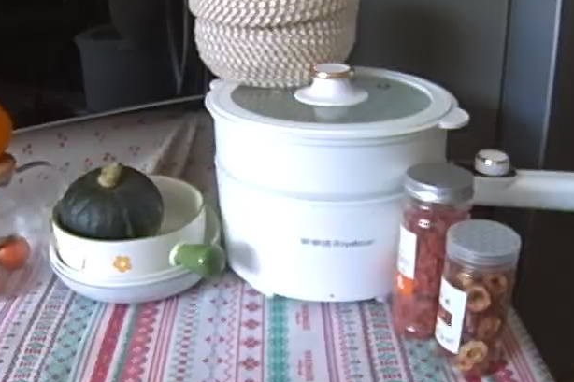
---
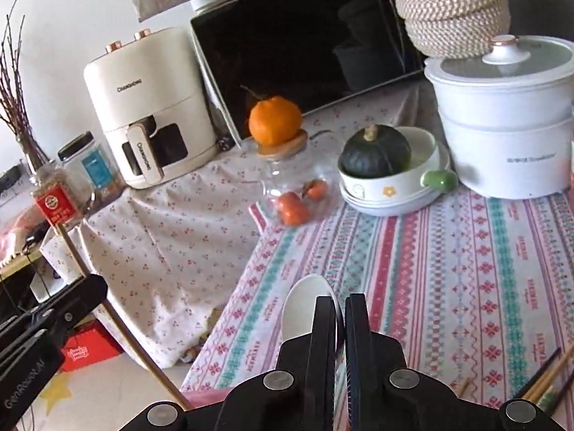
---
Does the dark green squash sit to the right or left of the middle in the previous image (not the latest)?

left

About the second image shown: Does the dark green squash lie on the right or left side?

right

